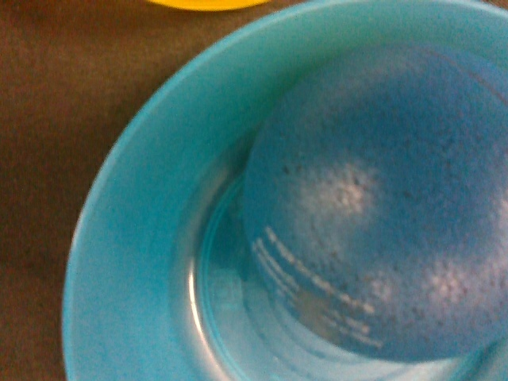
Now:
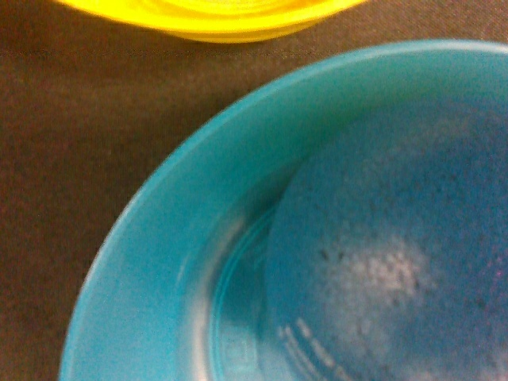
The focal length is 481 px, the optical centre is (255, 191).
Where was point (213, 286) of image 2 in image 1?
[202, 232]
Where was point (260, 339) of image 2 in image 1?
[245, 280]
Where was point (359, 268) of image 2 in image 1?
[311, 175]
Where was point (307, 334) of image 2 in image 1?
[273, 239]
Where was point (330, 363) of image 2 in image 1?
[292, 259]
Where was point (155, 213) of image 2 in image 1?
[145, 148]
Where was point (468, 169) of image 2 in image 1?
[401, 91]
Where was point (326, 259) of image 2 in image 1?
[287, 173]
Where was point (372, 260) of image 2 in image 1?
[322, 167]
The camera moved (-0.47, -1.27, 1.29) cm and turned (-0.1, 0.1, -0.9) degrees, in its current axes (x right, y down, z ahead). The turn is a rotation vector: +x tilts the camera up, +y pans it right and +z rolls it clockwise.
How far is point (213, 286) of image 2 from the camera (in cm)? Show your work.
Match in image 1: (202, 232)
Lens distortion: small
With the camera's turn undone = (202, 232) rotated by (0.1, -0.1, 0.9) degrees = (201, 230)
Disparity in y = 230 - 286 = -56 px
Pixels from centre = 230 - 191 = 39 px
Depth = (focal length · move down - pixels from centre · move ahead) / disparity = (481 · (-1.27) - 39 · 1.29) / (-56) = (-610.87 - 50.31) / (-56) = -661.18 / (-56) = 11.8 cm
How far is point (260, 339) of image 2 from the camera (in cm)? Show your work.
Match in image 1: (245, 280)
Lens distortion: small
With the camera's turn undone = (245, 280) rotated by (0.1, -0.1, 0.9) degrees = (243, 279)
Disparity in y = 279 - 339 = -60 px
Pixels from centre = 279 - 191 = 88 px
Depth = (focal length · move down - pixels from centre · move ahead) / disparity = (481 · (-1.27) - 88 · 1.29) / (-60) = (-610.87 - 113.52) / (-60) = -724.39 / (-60) = 12.1 cm
